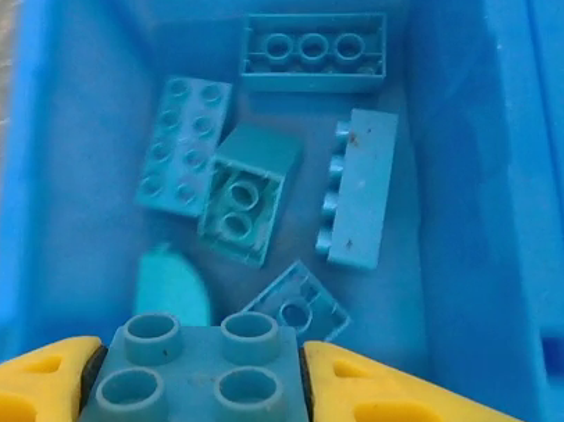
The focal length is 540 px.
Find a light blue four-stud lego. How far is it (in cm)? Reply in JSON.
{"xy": [195, 411], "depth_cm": 6.9}
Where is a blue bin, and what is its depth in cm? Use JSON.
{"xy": [477, 102], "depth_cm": 15.8}
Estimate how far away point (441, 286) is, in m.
0.200
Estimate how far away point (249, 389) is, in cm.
7.2
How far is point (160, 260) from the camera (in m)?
0.226
